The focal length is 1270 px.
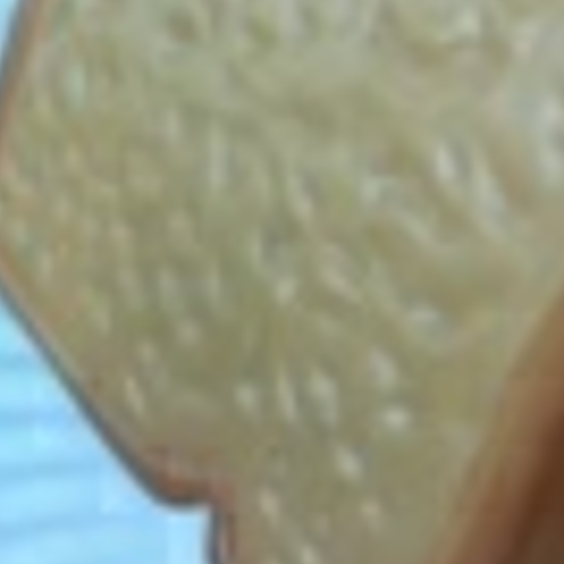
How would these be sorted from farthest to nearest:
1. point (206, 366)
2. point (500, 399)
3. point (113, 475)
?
point (113, 475) → point (206, 366) → point (500, 399)

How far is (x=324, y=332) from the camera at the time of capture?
0.101 meters

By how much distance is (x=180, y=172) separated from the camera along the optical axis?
11.5 cm

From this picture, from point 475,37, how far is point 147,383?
4.7cm

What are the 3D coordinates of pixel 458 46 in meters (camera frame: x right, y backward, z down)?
(0.012, -0.091, -0.017)

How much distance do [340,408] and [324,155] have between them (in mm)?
20

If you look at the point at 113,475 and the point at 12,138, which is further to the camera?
the point at 113,475

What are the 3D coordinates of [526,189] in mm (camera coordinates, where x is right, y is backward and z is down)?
(16, -87, -6)

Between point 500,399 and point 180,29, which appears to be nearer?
point 500,399

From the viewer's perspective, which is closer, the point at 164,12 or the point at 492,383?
the point at 492,383

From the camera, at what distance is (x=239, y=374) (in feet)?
0.358

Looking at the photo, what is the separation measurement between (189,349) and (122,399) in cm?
1.1

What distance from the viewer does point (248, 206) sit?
10.8 centimetres

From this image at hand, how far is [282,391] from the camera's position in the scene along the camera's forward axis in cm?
10.5

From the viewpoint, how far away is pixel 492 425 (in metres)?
0.089

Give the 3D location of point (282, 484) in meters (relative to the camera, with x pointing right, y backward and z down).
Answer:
(0.000, -0.105, 0.017)

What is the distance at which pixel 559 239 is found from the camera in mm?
85

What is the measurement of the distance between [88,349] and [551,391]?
55mm

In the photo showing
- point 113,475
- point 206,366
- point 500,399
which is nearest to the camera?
point 500,399

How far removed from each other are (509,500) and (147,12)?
57 mm

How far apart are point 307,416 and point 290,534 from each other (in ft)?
0.033

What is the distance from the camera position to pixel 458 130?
91mm

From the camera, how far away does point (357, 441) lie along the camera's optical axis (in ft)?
0.324
